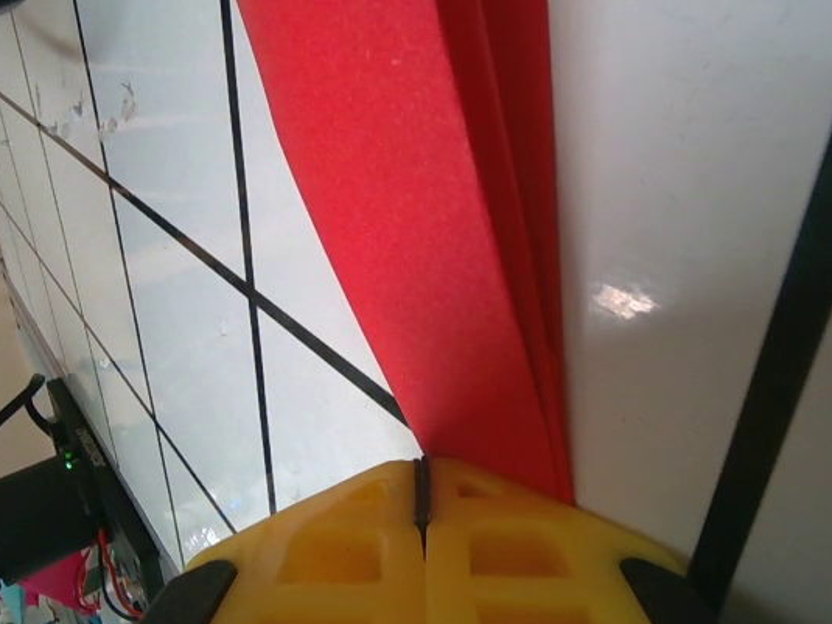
The layered red paper seen at column 383, row 122 lies roughly fifty-six millimetres from the fingertips.
